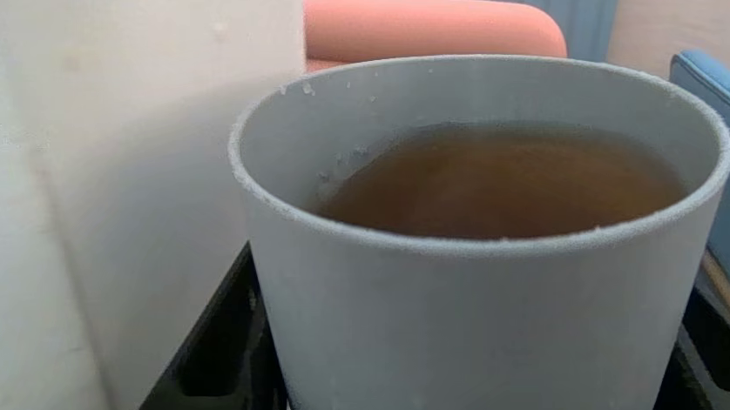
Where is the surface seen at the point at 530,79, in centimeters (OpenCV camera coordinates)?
(3.1, -2.4, 10.7)

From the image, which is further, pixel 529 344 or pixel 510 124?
pixel 510 124

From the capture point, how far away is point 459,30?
91.0cm

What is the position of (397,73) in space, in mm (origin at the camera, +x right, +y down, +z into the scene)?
(6, -24, 106)

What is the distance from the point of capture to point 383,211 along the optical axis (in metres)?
0.109

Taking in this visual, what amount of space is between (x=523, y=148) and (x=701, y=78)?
65.7 cm

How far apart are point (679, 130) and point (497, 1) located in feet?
2.994

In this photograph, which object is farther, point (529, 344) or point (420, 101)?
point (420, 101)

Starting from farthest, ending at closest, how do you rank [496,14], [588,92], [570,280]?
[496,14]
[588,92]
[570,280]

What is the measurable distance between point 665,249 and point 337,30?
991 millimetres

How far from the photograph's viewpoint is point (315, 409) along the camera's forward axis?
0.074 m

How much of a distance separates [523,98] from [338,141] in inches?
1.45

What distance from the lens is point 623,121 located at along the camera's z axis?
95mm

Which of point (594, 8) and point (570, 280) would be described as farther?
point (594, 8)

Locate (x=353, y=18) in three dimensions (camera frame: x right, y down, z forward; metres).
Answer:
(-0.018, -0.311, 0.982)

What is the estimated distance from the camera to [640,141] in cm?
9.1

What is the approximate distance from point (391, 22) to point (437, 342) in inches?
37.26

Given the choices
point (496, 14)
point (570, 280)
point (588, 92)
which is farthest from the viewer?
point (496, 14)

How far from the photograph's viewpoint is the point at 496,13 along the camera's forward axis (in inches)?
35.34

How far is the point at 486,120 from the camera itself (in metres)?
0.112

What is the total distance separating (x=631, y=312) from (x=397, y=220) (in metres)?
0.057

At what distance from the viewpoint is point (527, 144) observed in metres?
0.110

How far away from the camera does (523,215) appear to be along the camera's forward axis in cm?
11.0
